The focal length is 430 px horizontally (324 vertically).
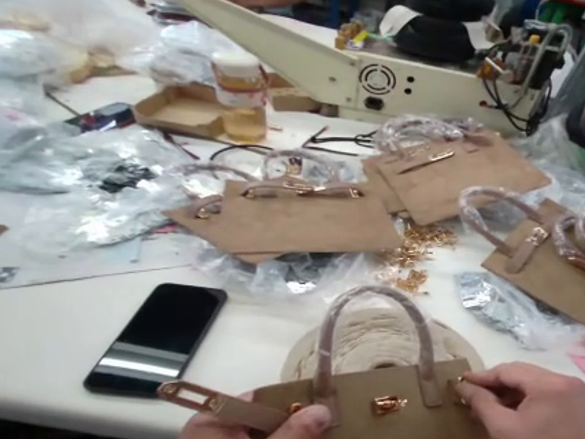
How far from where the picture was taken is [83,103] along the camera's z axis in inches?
40.24

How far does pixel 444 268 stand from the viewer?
0.574m

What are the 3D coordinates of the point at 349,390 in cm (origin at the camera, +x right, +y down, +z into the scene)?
(4.4, 18.7, 33.6)

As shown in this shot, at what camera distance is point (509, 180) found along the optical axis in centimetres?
63.0

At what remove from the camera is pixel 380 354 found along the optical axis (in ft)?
1.411

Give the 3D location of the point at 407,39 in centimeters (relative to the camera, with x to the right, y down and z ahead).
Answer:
(23.1, -46.4, 88.5)

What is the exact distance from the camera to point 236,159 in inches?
33.22

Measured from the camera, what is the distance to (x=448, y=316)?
1.644 ft

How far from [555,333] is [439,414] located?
0.218 m

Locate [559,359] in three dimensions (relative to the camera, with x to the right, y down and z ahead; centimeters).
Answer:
(31.8, 22.3, 43.7)

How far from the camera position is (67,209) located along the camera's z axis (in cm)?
68.1

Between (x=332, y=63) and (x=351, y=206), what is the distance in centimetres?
47.9

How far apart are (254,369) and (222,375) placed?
0.106 feet

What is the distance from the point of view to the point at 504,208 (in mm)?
650

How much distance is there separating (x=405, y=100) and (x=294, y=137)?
9.99 inches

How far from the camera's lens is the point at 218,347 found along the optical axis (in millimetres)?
479
